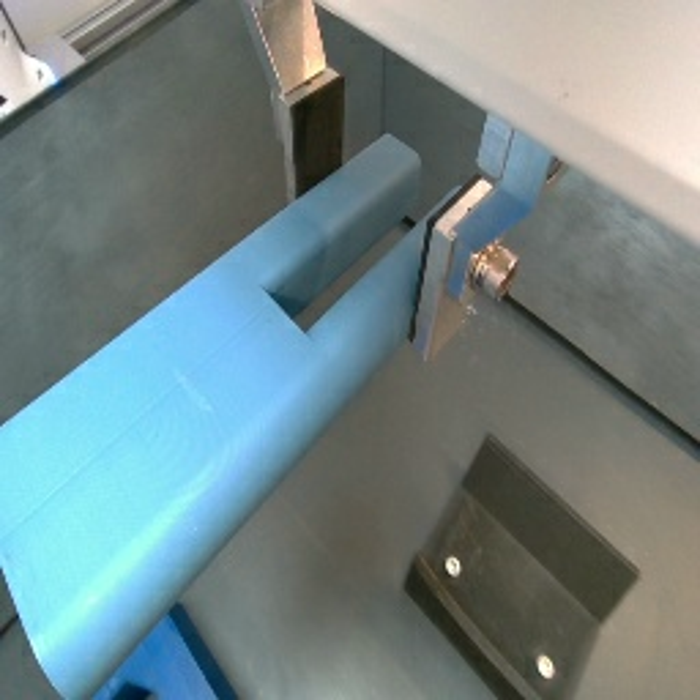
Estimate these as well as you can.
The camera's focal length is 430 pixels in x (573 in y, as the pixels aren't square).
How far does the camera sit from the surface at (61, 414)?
9.9 centimetres.
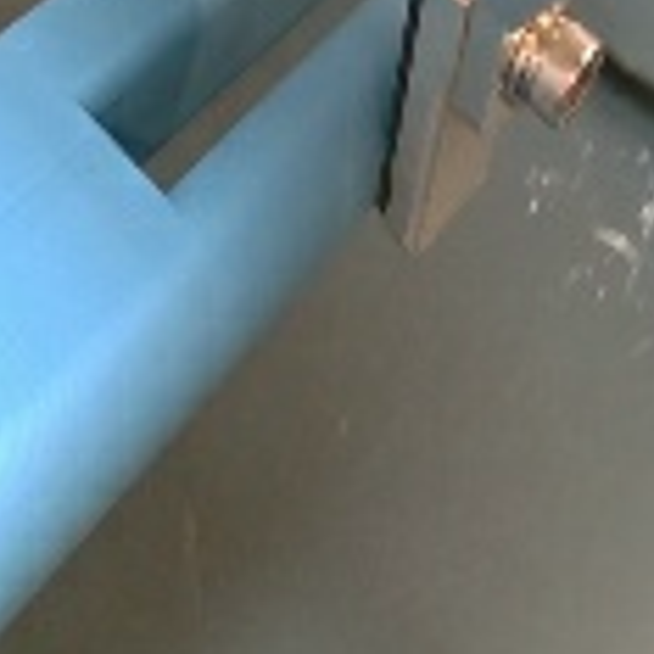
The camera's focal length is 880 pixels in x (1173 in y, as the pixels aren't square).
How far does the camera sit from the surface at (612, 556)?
22.5 centimetres.
